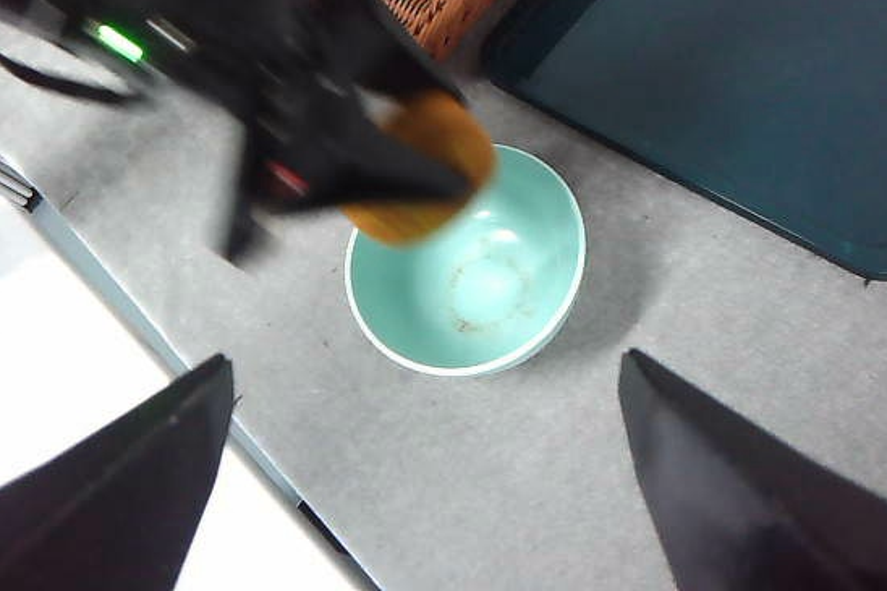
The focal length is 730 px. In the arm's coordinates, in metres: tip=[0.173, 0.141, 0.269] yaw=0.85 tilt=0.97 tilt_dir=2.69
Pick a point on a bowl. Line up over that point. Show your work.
Bowl: pixel (468, 300)
Where the gripper would land: (622, 544)
Gap right in the image ≈ -0.065 m
Gap up in the image ≈ 0.121 m
Image right, in the arm's axes = (cos(yaw), sin(yaw)) = (cos(0.85), sin(0.85)) = (0.660, 0.751)
Image up, in the arm's axes = (-sin(yaw), cos(yaw)) = (-0.751, 0.660)
Move = gap right × image right + gap up × image up = -0.065 × (0.660, 0.751) + 0.121 × (-0.751, 0.660) = (-0.134, 0.031) m
Target = tip + move = (0.173, 0.141) + (-0.134, 0.031) = (0.039, 0.172) m
Distance to move = √((-0.134)² + 0.031²) = 0.138 m
Lined up before the move (within 0.02 m)? 0.138 ≥ 0.02, so no
